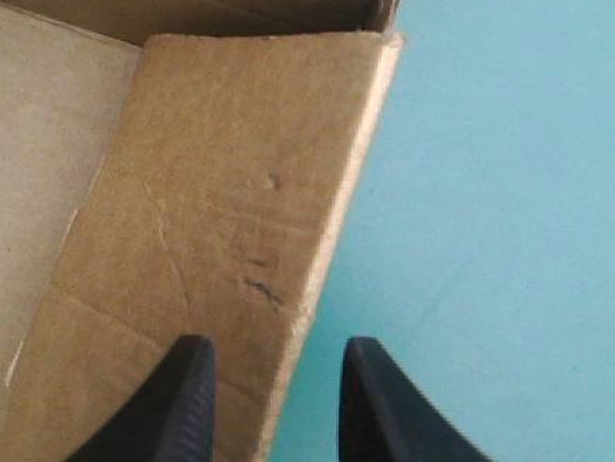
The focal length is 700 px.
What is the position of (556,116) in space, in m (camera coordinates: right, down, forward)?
(0.089, -0.041, 0.256)

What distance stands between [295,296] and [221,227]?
33 mm

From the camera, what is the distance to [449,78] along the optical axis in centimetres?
25.5

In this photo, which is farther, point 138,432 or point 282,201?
point 282,201

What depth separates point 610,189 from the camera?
0.256 meters

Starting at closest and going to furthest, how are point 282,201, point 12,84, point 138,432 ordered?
point 138,432, point 282,201, point 12,84

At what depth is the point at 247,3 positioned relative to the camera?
6.62 inches

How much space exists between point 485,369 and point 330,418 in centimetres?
5.6

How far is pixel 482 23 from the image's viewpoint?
25.7cm

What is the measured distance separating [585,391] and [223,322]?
164mm

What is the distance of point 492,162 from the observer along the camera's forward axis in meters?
0.254

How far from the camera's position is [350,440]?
0.357ft

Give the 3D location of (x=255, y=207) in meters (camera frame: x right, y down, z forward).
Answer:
(-0.011, -0.005, 0.144)

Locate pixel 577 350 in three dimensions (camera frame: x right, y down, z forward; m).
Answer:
(0.093, 0.041, 0.253)

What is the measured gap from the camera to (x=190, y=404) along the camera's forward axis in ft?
0.311

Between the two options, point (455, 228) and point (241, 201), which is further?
point (455, 228)

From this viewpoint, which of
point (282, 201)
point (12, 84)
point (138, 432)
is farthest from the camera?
point (12, 84)

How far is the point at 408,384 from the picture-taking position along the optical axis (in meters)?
0.103

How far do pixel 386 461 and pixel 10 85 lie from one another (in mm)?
201

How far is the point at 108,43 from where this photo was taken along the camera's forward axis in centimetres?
23.6

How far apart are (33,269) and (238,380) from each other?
134 millimetres

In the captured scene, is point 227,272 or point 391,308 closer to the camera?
point 227,272

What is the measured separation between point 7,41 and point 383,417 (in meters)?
0.202
